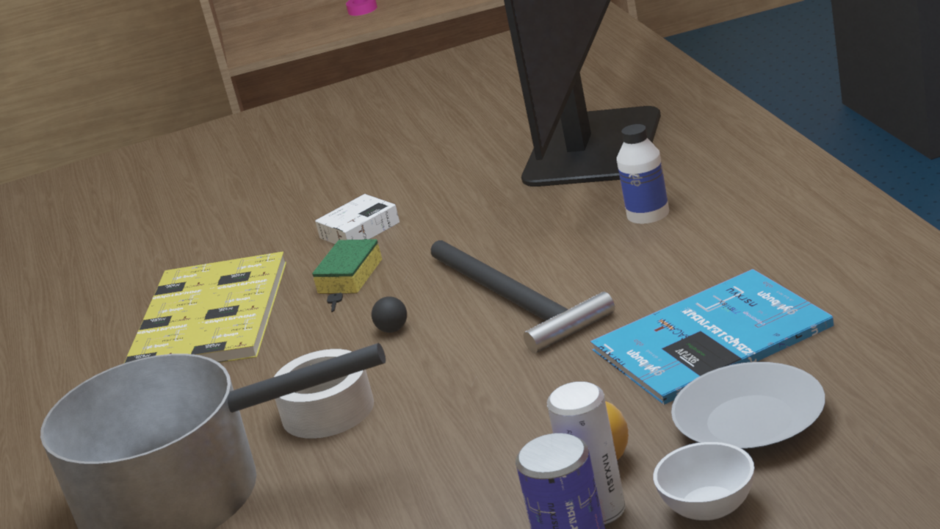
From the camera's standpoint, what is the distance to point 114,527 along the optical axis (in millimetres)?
1674

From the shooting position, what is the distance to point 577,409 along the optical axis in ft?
4.956

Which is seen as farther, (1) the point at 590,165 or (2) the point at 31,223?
(2) the point at 31,223

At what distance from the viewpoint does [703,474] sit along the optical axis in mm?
1590

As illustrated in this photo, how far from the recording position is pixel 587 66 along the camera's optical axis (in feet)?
8.548

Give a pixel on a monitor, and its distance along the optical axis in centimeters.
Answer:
(557, 84), 213.4 centimeters

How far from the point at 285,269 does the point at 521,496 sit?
0.663 meters

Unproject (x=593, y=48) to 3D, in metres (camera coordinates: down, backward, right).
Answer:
(-0.346, -2.670, 0.198)

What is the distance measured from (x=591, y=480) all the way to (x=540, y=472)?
0.170 ft

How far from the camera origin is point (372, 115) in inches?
102.64

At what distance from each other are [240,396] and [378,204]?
599 millimetres

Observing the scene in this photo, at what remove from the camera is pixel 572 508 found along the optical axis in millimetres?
1469

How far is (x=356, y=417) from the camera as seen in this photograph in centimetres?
181.5

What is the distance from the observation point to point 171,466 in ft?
5.400

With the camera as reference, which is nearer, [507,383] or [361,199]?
[507,383]

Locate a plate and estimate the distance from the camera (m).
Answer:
(748,405), 1.692 m

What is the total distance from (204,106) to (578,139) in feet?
6.843

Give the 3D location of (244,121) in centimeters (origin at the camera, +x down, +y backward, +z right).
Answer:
(-23.1, -269.8, -36.4)

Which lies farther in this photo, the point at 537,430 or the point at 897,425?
the point at 537,430
